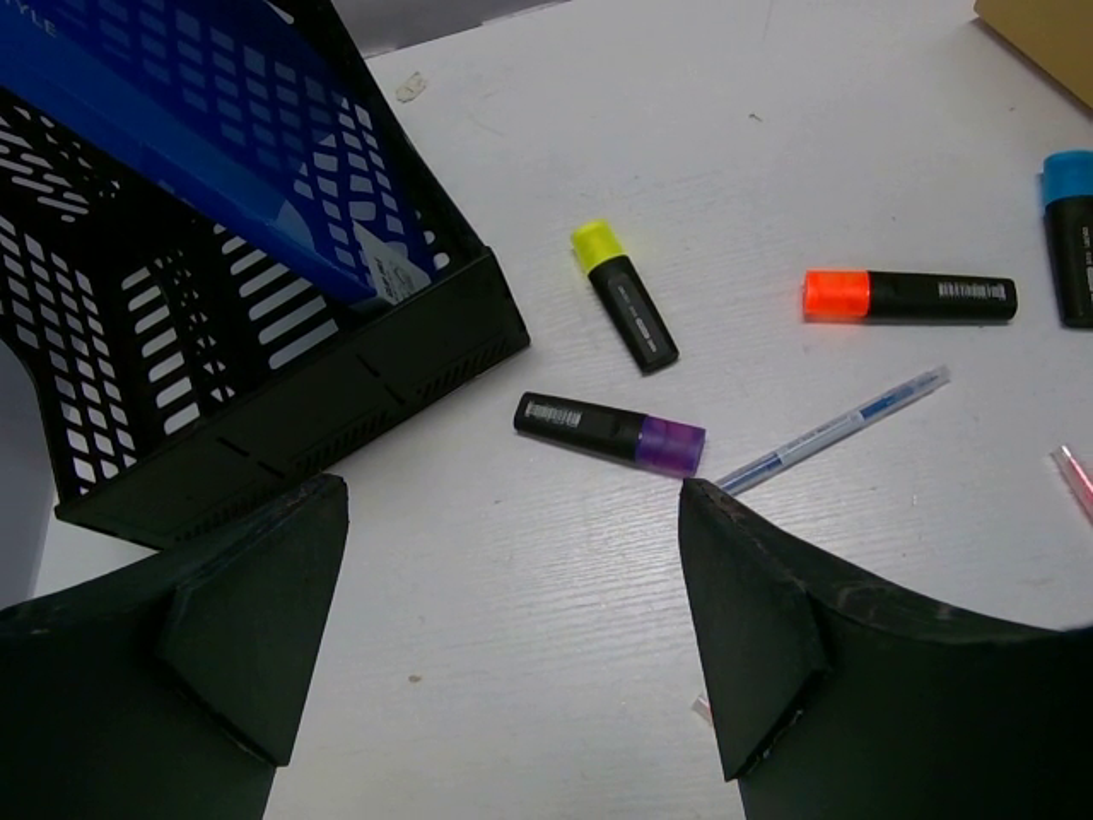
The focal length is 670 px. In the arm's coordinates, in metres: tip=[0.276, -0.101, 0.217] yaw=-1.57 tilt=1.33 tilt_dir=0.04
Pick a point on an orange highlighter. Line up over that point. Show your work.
Orange highlighter: pixel (837, 294)
Where the gripper would land: (601, 629)
Gap right in the image: about 0.138 m
Gap up in the image: about 0.169 m
Image right, in the arm's axes = (cos(yaw), sin(yaw)) = (cos(-1.57), sin(-1.57)) = (0.001, -1.000)
Image up, in the arm's axes = (-sin(yaw), cos(yaw)) = (1.000, 0.001)
Move = gap right * image right + gap up * image up = 0.138 * (0.001, -1.000) + 0.169 * (1.000, 0.001) = (0.169, -0.138) m
Goal = tip + move = (0.276, -0.101) + (0.169, -0.138) = (0.445, -0.239) m
Length of the move = sqrt(0.169^2 + (-0.138)^2) = 0.218 m
Lined up to begin with (within 0.02 m)? 0.218 >= 0.02, so no
